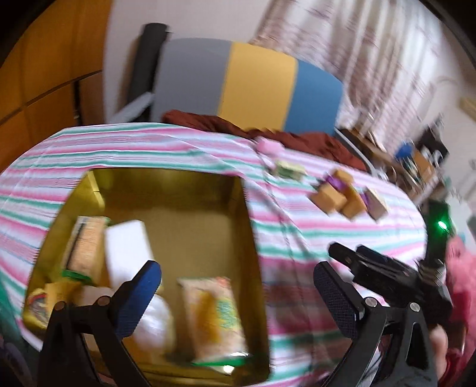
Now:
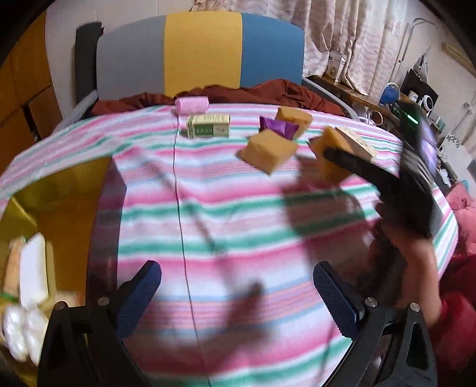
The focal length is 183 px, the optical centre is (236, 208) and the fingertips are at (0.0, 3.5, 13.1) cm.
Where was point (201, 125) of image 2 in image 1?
[284, 169]
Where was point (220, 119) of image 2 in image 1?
[298, 168]
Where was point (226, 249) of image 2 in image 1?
[314, 257]
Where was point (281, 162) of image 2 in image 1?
[335, 208]
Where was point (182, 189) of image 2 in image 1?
[284, 215]
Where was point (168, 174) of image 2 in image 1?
[272, 202]
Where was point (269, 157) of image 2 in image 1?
[330, 203]
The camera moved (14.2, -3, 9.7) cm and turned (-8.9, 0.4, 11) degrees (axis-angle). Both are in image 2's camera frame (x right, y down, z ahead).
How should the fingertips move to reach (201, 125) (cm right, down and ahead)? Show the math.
Same point in image 1: (284, 169)
Lens distortion: too large to triangulate
Depth ≈ 27.3 cm
Right of the camera ≈ -5.7 cm
Down from the camera ≈ -13.5 cm
Offset = (right, down, depth) - fingertips = (-5.7, -13.5, 27.3) - (0.0, 3.5, 13.1) = (-5.7, -17.0, 14.2) cm
Would closing now pinch that exact spot? no
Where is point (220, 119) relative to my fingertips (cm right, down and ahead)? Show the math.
Same point in image 1: (298, 168)
Lens distortion: too large to triangulate
Depth ≈ 27.5 cm
Right of the camera ≈ -2.7 cm
Down from the camera ≈ -14.6 cm
Offset = (right, down, depth) - fingertips = (-2.7, -14.6, 27.5) - (0.0, 3.5, 13.1) = (-2.7, -18.1, 14.4) cm
Would closing now pinch that exact spot? no
